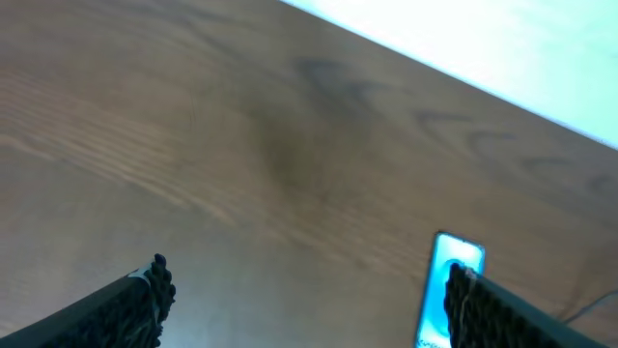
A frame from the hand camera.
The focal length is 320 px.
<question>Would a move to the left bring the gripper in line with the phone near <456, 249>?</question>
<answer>no</answer>
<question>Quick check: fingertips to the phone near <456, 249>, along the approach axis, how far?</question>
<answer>roughly 27.6 cm</answer>
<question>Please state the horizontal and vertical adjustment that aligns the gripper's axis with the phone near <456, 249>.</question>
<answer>right: 20.2 cm and down: 21.5 cm</answer>
